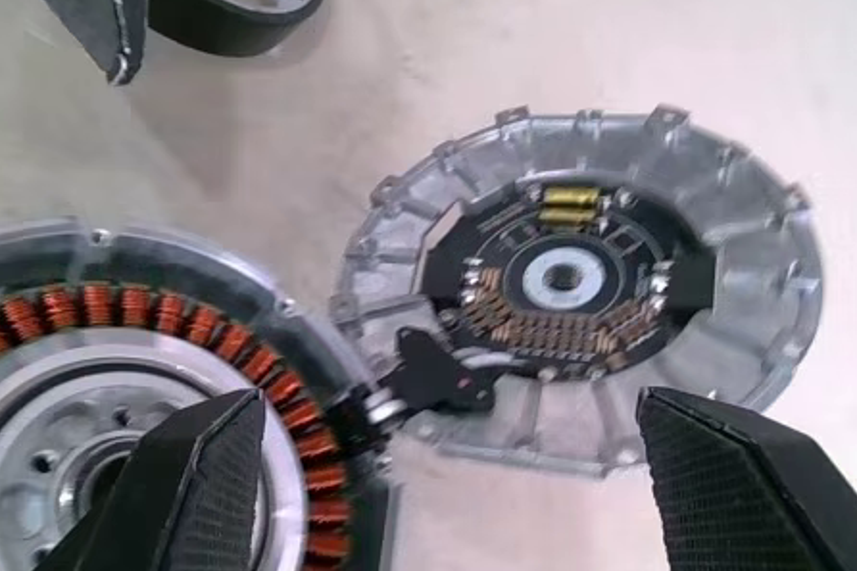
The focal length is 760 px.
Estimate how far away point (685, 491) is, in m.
0.091
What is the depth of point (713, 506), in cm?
8.2
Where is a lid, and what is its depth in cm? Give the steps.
Pixel: (590, 258)
Opposite edges: (339, 292), (821, 292)
Apparent span = 821 − 339 = 482 px
True span ≈ 8.9 cm
Distance = focal length × true span / apparent span = 760 × 8.9 / 482 = 14.0 cm
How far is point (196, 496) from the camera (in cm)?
7.3
